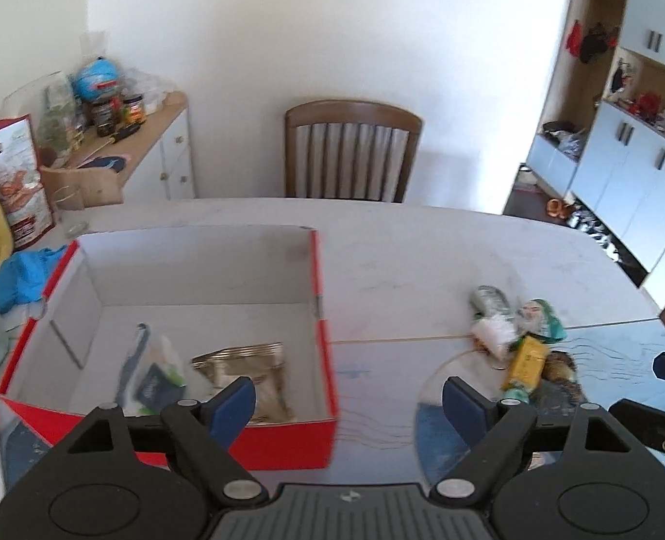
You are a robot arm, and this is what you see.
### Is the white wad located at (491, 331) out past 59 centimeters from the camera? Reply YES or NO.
NO

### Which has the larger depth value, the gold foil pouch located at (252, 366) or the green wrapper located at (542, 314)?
The green wrapper, I'd say.

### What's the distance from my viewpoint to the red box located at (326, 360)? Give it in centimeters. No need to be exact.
The camera is 26 centimeters from the red box located at (326, 360).

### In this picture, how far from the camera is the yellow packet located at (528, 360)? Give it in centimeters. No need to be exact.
Its depth is about 36 centimeters.

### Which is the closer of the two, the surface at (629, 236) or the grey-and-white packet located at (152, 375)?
That's the grey-and-white packet located at (152, 375).

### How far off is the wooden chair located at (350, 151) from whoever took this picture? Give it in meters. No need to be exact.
1.20 meters from the camera.

